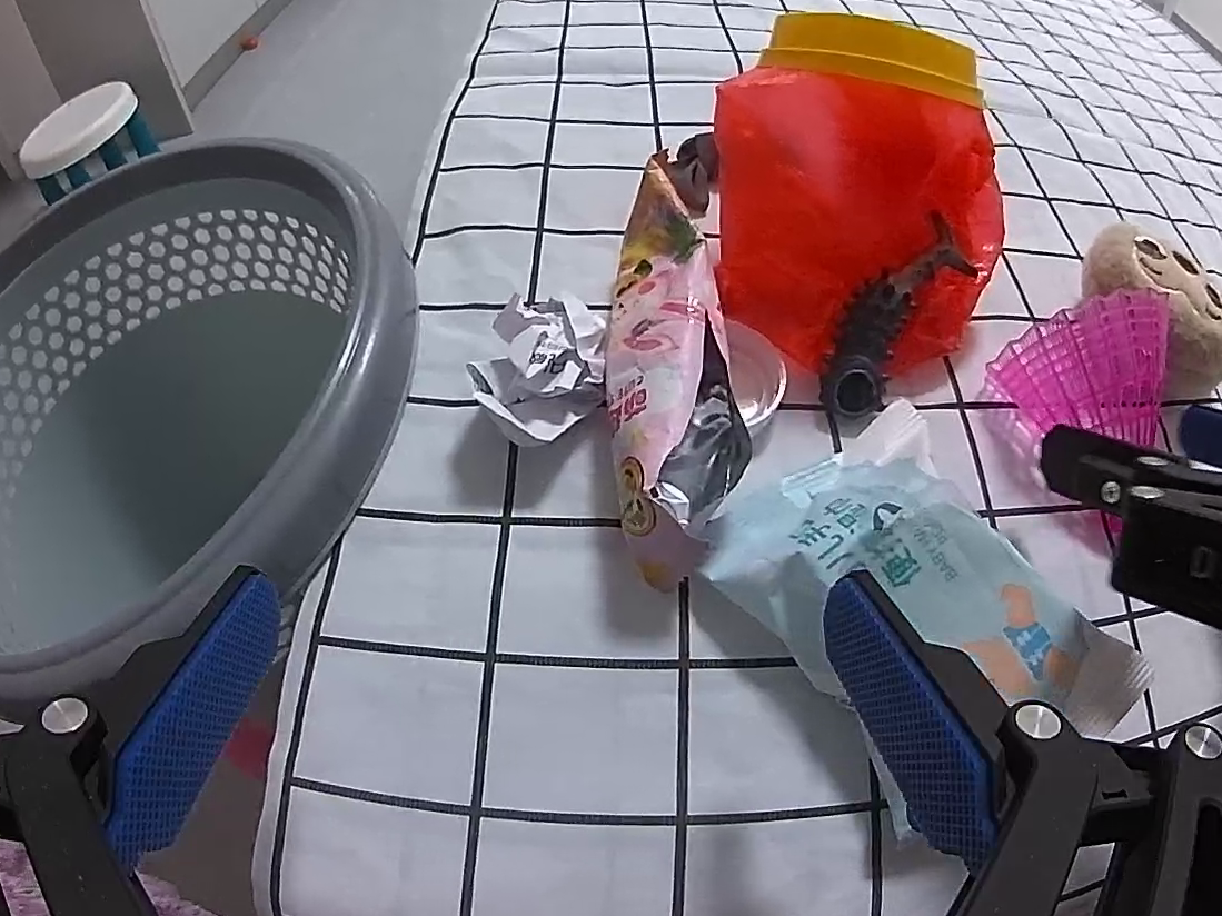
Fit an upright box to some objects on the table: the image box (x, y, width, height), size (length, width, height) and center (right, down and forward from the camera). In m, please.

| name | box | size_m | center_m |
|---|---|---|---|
| pink snack bag | [605, 155, 147, 435] | [0.121, 0.031, 0.033] | [0.015, -0.026, 0.188] |
| crumpled white paper | [467, 295, 140, 151] | [0.040, 0.032, 0.025] | [-0.019, -0.022, 0.190] |

